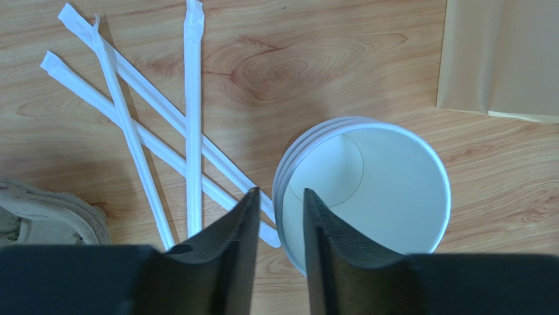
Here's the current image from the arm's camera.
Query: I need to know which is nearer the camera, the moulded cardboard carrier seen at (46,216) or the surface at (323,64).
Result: moulded cardboard carrier seen at (46,216)
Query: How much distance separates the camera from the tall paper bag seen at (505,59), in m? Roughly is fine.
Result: 0.18
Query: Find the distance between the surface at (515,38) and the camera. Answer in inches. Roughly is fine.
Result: 7
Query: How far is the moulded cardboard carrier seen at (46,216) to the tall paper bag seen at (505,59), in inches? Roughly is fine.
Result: 12
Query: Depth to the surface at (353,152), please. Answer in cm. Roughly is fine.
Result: 22
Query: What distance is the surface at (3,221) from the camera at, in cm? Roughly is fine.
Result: 21
